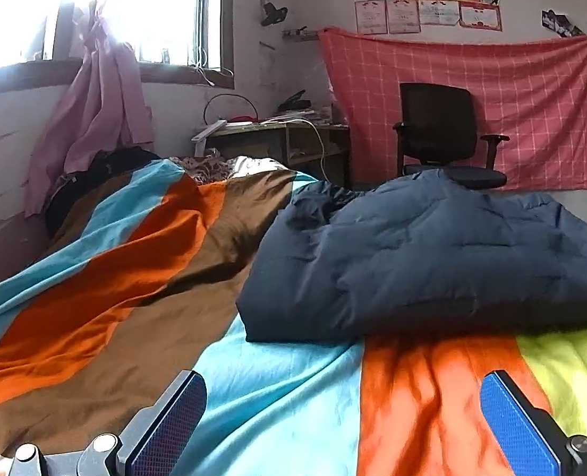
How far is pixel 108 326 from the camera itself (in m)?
0.38

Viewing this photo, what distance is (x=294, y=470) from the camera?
0.19 metres

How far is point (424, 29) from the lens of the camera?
1607 mm

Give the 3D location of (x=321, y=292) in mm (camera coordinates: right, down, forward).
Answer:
(28, 55, 324)

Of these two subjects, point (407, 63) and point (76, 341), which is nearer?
point (76, 341)

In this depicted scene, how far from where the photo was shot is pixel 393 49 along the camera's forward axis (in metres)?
1.67

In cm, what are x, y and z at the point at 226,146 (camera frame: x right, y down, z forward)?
(-24.4, -33.0, 111.3)

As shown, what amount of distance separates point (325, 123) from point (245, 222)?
49.35 inches

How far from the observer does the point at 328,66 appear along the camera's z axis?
181.9 cm

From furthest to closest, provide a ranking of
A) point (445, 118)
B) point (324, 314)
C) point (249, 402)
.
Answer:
point (445, 118) → point (324, 314) → point (249, 402)

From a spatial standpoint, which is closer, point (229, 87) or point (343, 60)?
point (229, 87)

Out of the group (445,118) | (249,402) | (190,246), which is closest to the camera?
(249,402)

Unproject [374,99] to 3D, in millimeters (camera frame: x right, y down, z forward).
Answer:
(460, -859, 1806)

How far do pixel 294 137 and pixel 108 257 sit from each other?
848 millimetres

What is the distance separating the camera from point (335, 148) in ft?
5.55

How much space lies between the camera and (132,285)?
0.44m

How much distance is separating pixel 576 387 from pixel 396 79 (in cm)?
191.9

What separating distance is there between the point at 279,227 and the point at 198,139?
78.4 centimetres

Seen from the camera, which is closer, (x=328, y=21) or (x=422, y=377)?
(x=422, y=377)

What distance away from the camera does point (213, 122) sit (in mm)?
1260

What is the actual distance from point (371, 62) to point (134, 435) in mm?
2080

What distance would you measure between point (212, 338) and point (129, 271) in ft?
0.66

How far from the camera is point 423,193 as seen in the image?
381 mm
